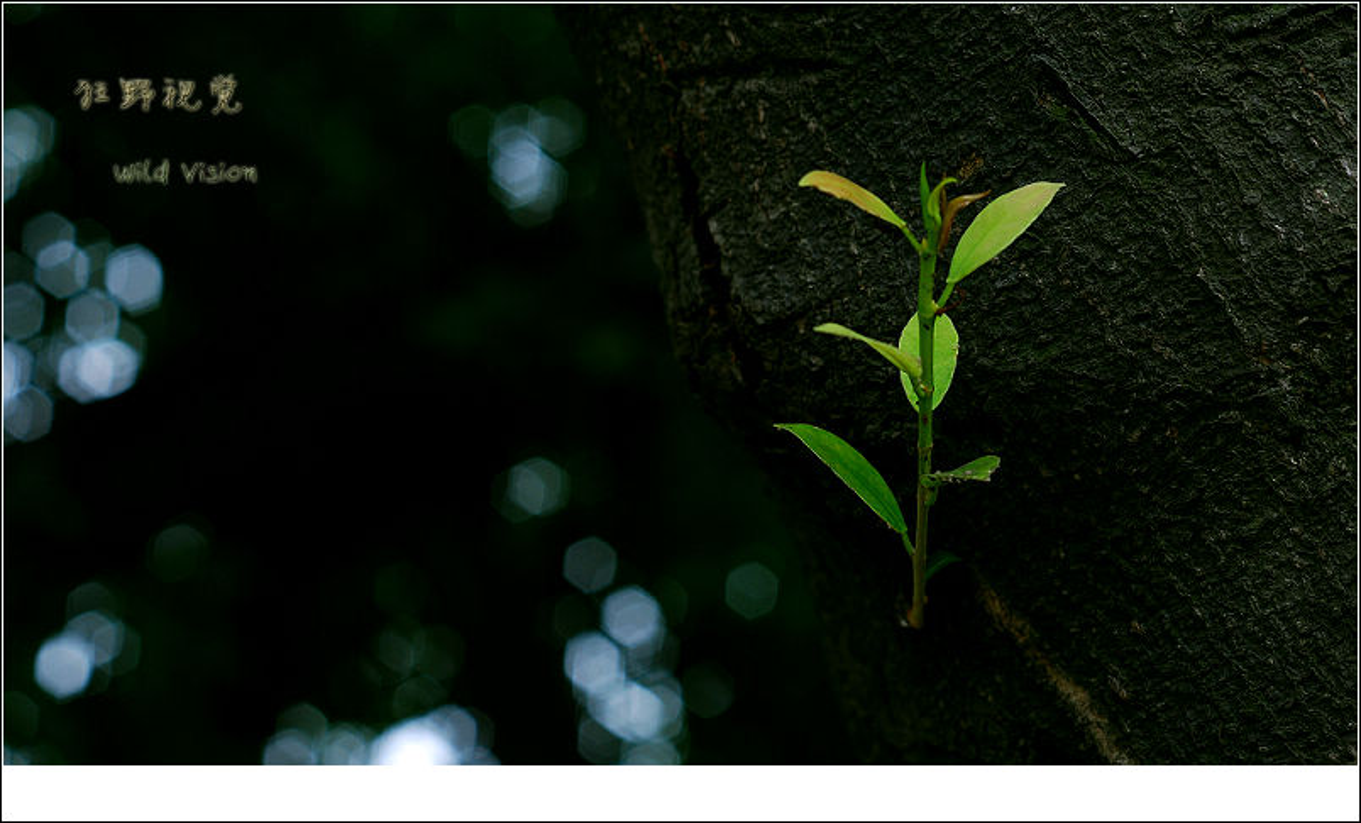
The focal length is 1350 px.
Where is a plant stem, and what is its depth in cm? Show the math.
Pixel: (925, 425)
Endpoints: (918, 625), (928, 253)
Size in pixels = √((928 - 918)² + (625 - 253)²) = 372 px
Real size ≈ 9.9 cm
Depth = focal length × real size / size in pixels = 1350 × 9.9 / 372 = 35.9 cm
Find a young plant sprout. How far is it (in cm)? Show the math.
Pixel: (923, 349)
Endpoints: (909, 620), (953, 180)
Size in pixels = √((953 - 909)² + (620 - 180)²) = 442 px
Real size ≈ 12.0 cm
Depth = focal length × real size / size in pixels = 1350 × 12.0 / 442 = 36.7 cm
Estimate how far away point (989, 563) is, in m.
0.46
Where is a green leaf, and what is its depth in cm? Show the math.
Pixel: (852, 471)
Endpoints: (777, 424), (906, 524)
Size in pixels = √((906 - 777)² + (524 - 424)²) = 163 px
Real size ≈ 4.8 cm
Depth = focal length × real size / size in pixels = 1350 × 4.8 / 163 = 39.8 cm
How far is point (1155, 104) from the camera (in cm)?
43.8
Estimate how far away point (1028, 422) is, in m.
0.44
